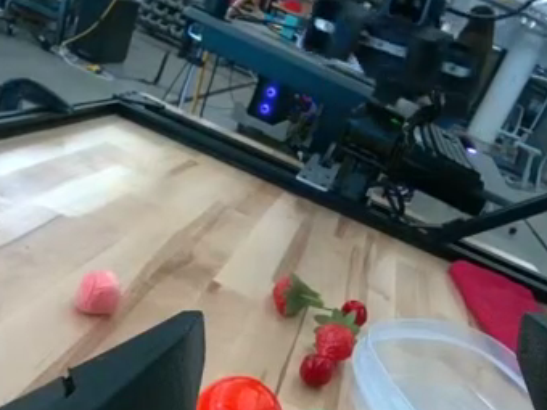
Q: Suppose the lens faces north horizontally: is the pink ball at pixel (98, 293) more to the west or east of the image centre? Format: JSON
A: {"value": "west"}
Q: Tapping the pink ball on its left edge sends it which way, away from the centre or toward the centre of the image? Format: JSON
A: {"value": "toward the centre"}
